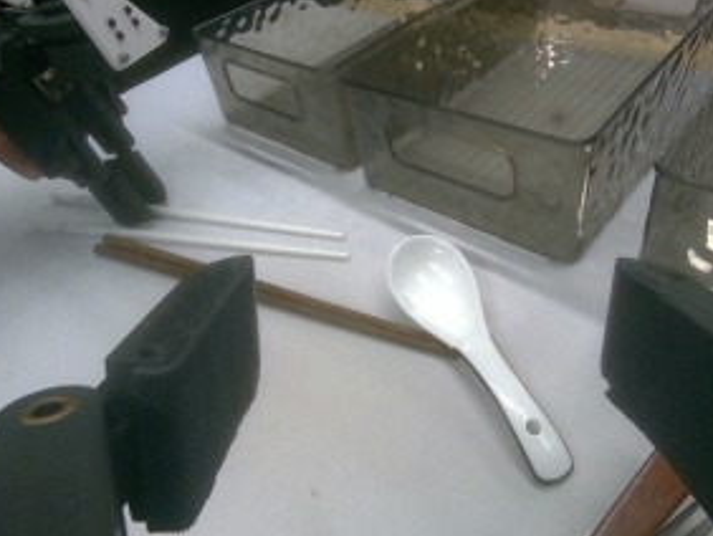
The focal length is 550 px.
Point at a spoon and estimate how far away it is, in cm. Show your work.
Location: (431, 279)
Edge pixels: (401, 243), (568, 452)
Apparent size = sqrt((568 - 401)^2 + (452 - 243)^2) = 268 px
True size: about 12.7 cm
Distance from the camera = focal length * true size / apparent size = 550 * 12.7 / 268 = 26.1 cm
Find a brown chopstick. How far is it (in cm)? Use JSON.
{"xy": [122, 249], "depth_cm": 35.1}
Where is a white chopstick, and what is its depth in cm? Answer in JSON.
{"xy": [64, 198], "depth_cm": 41.5}
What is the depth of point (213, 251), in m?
0.35
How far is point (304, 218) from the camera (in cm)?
35.5
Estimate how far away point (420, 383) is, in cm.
25.3
